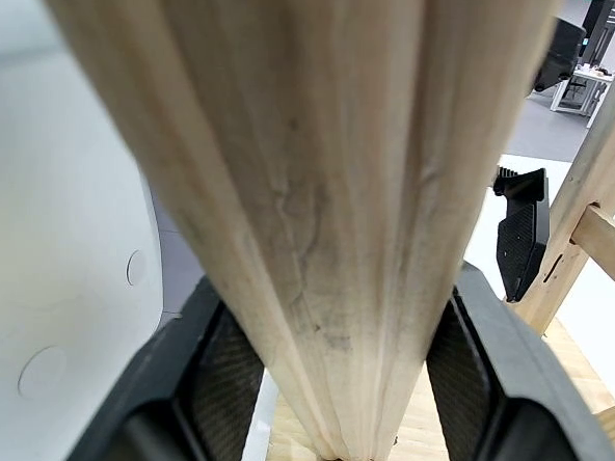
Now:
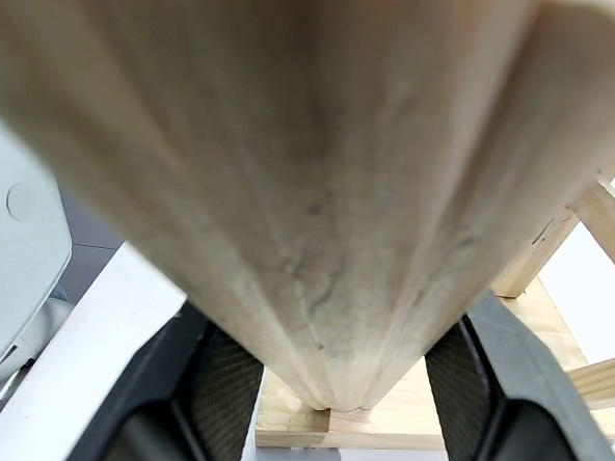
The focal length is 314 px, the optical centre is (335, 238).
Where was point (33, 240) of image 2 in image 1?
[139, 304]
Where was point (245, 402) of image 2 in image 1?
on the gripper
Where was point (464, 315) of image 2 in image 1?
on the gripper
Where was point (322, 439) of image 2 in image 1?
out of view
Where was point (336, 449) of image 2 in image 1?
out of view
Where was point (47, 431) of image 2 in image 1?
out of view
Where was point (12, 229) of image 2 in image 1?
[127, 294]
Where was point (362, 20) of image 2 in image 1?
out of view
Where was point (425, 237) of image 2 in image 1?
moved
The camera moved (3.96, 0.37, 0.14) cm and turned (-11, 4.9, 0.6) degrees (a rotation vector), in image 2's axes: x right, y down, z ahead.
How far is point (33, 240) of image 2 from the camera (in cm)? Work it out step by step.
Match in image 1: (139, 304)
Lens distortion: small
With the camera's turn undone = (139, 304) rotated by (11, -4.9, -0.6) degrees = (105, 247)
Disparity in x = 105 - 33 = 72 px
Pixels from centre = 105 - 335 = -230 px
Depth = (focal length * move right - pixels from centre * move ahead) / disparity = (314 * 3.96 - (-230) * 0.14) / 72 = (1243.44 - (-32.2)) / 72 = 1275.64 / 72 = 17.7 cm
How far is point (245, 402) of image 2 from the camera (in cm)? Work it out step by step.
Match in image 1: it moves with the camera, so can't triangulate
Depth by eye ~ 7.4 cm
